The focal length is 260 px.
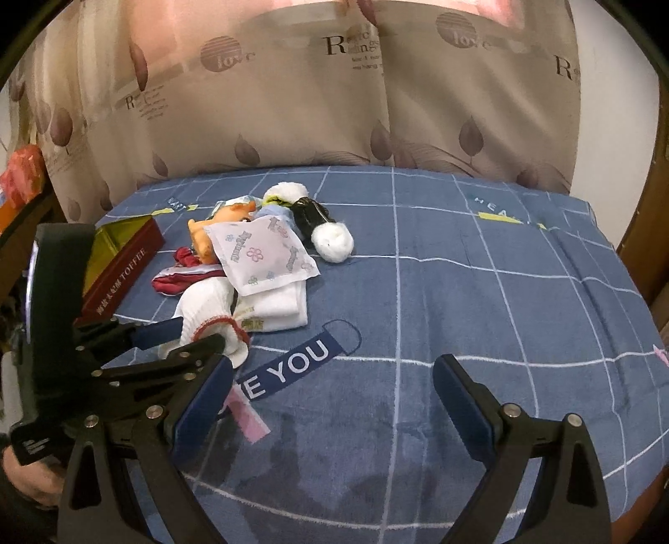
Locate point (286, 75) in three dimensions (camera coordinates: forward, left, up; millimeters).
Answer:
(357, 86, 385)

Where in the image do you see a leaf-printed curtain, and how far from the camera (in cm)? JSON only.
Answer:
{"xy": [293, 104], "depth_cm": 40.1}

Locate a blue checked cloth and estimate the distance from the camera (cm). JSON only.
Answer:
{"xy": [460, 292], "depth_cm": 23.7}

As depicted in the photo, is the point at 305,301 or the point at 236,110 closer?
the point at 305,301

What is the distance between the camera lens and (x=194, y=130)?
0.43m

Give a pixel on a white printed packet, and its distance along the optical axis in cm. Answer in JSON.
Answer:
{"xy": [259, 255], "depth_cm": 21.3}

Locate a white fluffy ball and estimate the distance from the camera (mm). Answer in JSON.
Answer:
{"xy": [332, 240], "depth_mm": 267}

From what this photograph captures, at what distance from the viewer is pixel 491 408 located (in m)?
0.07

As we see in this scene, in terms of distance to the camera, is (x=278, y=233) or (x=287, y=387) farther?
(x=278, y=233)

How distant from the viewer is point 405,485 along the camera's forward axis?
0.392 ft

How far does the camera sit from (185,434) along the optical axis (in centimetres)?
6.1

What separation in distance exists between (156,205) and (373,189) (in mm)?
470

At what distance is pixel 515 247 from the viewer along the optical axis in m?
0.28

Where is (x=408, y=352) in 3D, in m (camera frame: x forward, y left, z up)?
(0.195, -0.060, -0.055)

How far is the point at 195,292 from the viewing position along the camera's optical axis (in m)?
0.20

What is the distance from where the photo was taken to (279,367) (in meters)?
0.20

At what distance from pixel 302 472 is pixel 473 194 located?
466 millimetres

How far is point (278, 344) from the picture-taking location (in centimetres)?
21.1

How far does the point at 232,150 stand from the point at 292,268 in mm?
402

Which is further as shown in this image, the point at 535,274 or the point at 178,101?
the point at 178,101

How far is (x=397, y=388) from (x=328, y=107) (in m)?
0.47
